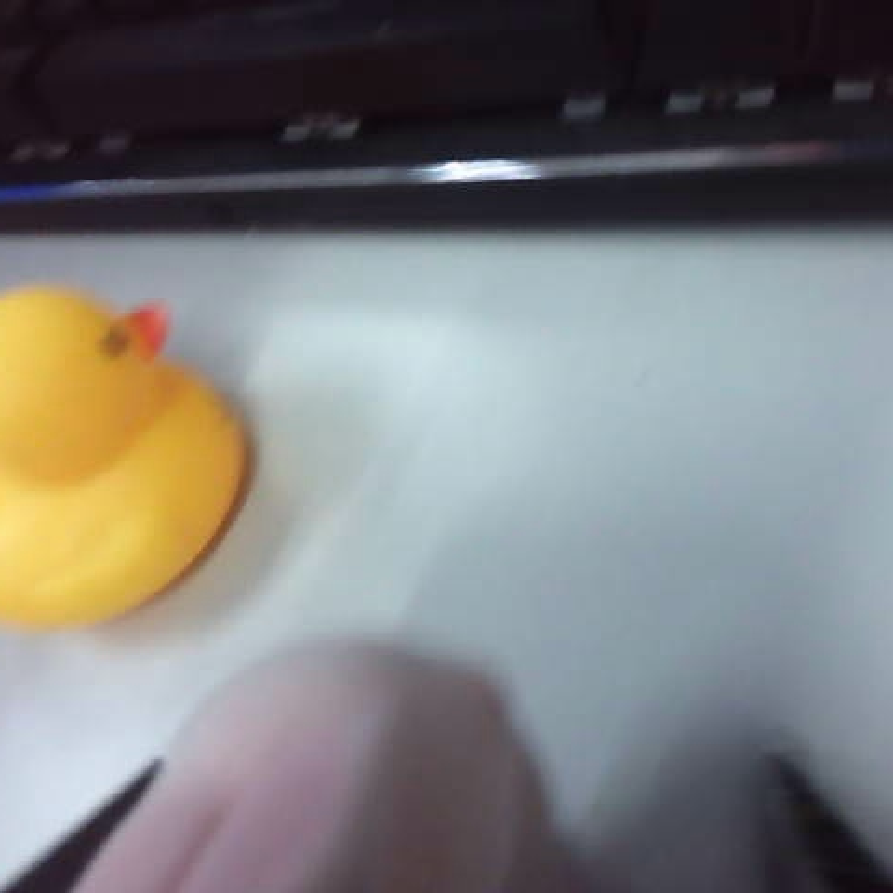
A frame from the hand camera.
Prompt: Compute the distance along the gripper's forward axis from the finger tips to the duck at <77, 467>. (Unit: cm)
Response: 4.3 centimeters

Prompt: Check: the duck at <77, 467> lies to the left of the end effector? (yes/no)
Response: yes

